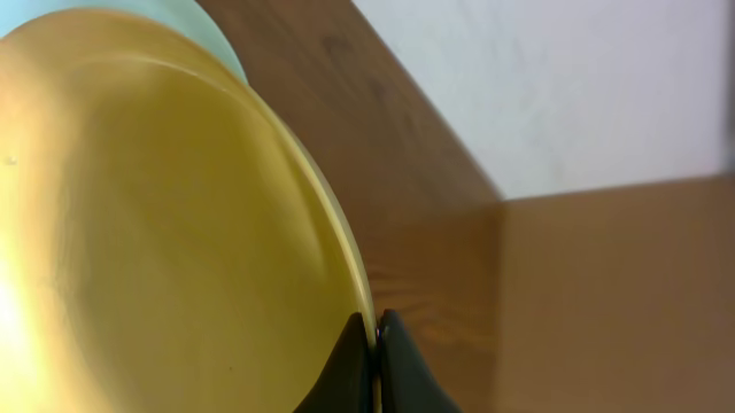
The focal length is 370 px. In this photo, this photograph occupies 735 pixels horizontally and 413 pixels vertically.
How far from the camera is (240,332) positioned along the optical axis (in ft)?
0.409

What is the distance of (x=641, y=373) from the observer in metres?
0.527

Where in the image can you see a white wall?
[551,80]

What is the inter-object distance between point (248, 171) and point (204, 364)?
69mm

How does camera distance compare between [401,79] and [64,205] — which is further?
[401,79]

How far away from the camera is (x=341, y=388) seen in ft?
0.196

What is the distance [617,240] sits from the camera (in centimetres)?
62.7

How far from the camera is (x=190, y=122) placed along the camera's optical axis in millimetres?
126

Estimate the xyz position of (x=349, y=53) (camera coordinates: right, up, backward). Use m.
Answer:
(-0.018, 0.189, -0.463)

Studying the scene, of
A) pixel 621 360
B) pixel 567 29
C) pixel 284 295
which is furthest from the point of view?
pixel 621 360

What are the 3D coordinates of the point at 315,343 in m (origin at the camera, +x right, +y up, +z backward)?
(-0.015, -0.043, -0.116)

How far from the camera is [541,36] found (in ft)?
1.530

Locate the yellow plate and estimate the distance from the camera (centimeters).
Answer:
[173,231], 13.2 centimeters

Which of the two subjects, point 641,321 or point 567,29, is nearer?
point 567,29

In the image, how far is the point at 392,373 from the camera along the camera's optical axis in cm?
6.4

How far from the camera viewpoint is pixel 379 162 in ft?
1.585

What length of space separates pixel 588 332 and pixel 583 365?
52mm

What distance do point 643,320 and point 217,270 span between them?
0.652m
